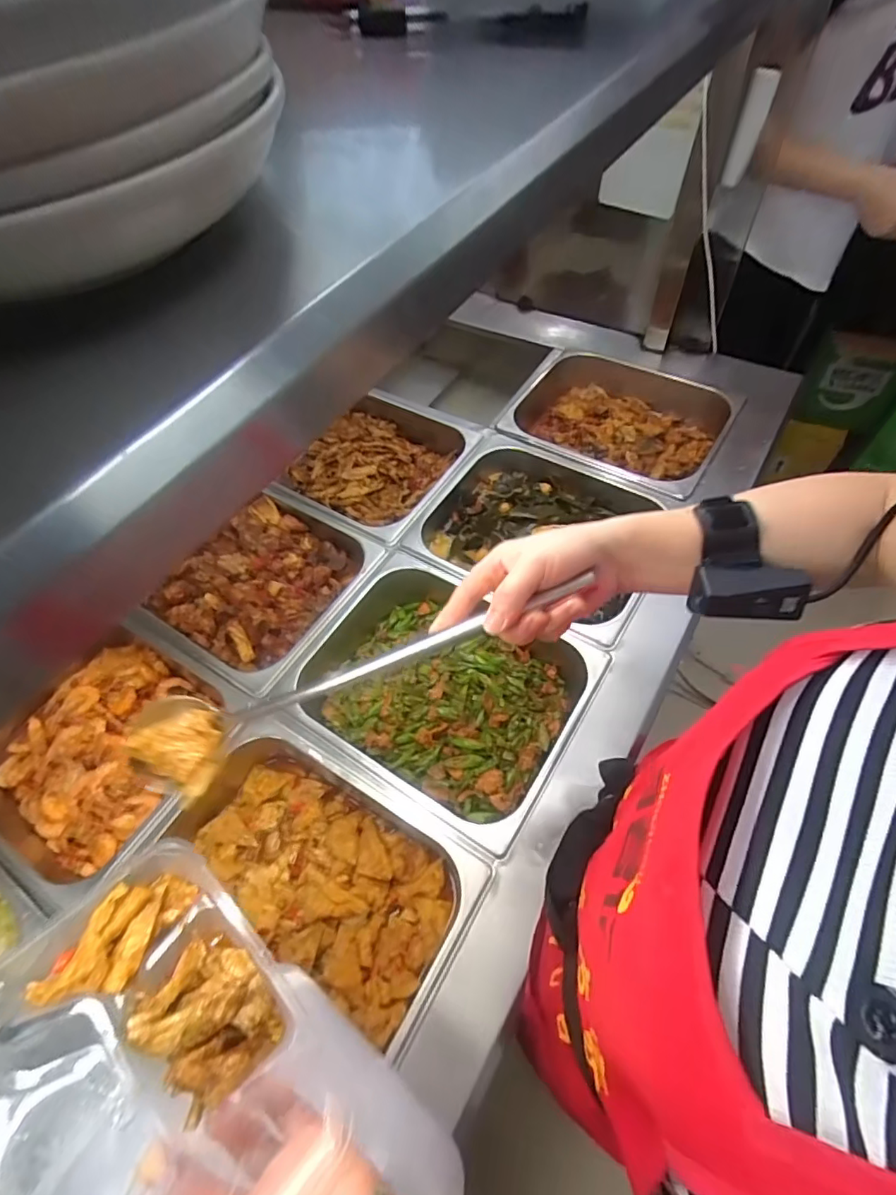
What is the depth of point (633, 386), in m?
0.864
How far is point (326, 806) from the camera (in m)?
0.527
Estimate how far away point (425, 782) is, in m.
0.623
